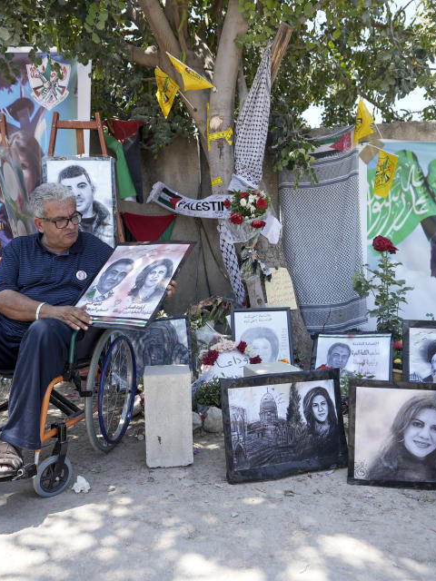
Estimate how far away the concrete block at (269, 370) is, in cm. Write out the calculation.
Edges: (243, 373), (300, 368)
Real size ≈ 32.3 cm
Apparent size = sqrt((300 - 243)^2 + (373 - 368)^2) = 57 px
Focal length ≈ 580 px
Distance = focal length * real size / apparent size = 580 * 32.3 / 57 = 328.7 cm
